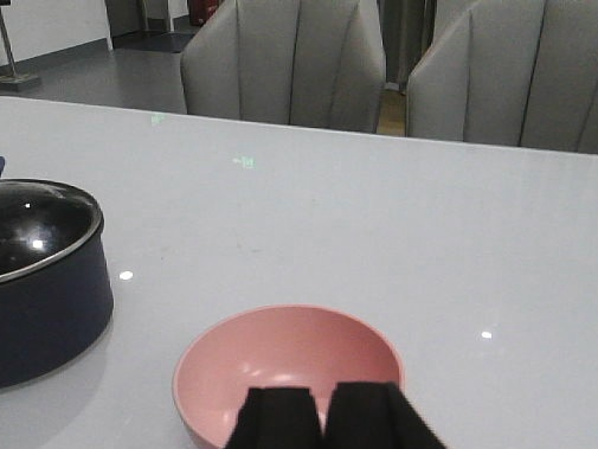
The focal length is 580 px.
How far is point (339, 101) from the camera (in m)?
1.230
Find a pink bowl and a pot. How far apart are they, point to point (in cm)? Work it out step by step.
Pink bowl: pixel (274, 346), depth ≈ 39.9 cm
Pot: pixel (21, 283), depth ≈ 38.0 cm
Offset in the image plane ≈ 16.8 cm
Depth offset = 39.9 − 38.0 = 1.9 cm
Straight-line distance = √(offset in the image plane² + depth offset²) = √(16.8² + 1.9²) = 16.9 cm
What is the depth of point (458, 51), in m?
1.122
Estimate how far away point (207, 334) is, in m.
0.382
